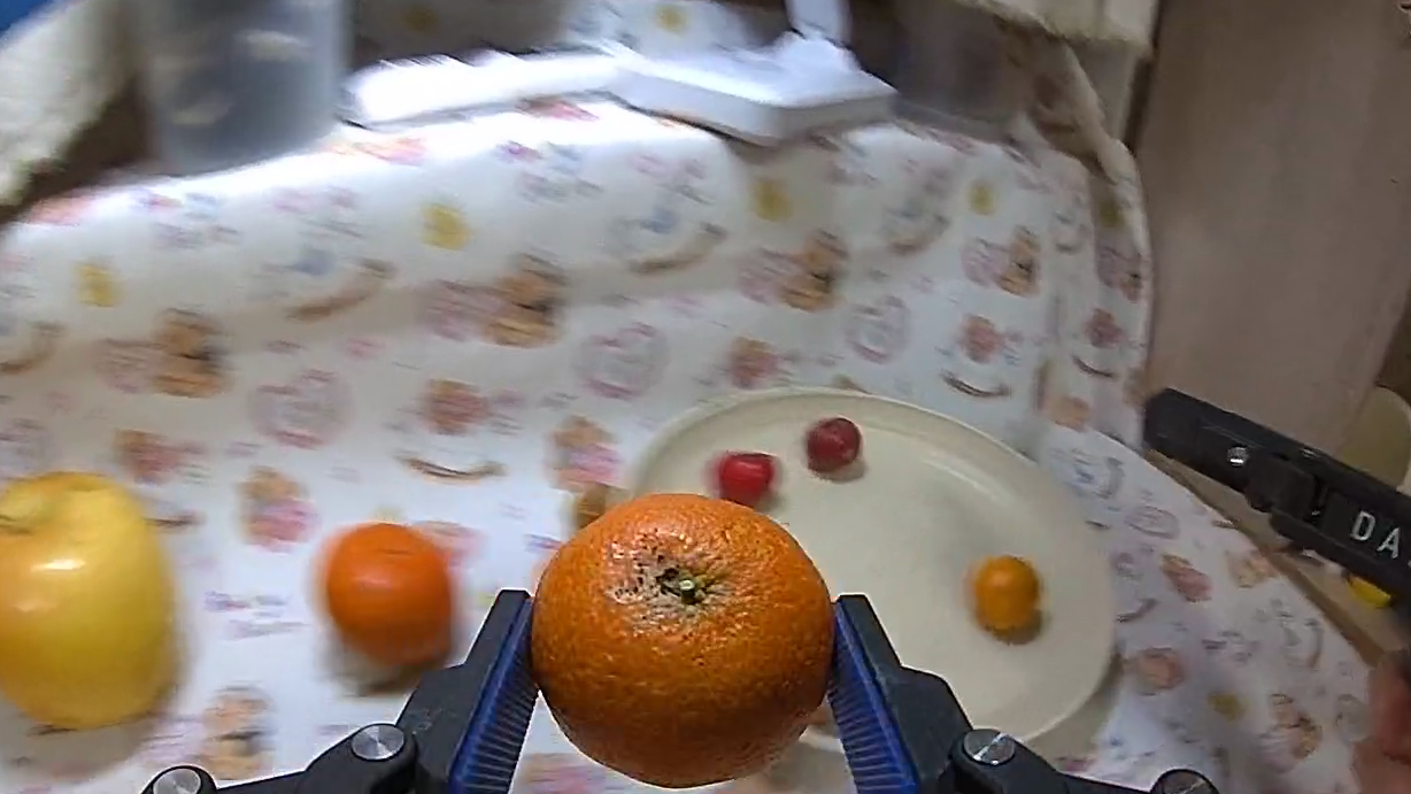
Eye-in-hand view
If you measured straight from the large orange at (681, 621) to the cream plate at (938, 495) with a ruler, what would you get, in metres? 0.237 metres
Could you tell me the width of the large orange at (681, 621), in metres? 0.046 metres
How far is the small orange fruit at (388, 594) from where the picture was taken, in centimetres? 20.1 centimetres
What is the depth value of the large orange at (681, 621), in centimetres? 9.8 centimetres
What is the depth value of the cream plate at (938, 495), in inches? 11.9 inches
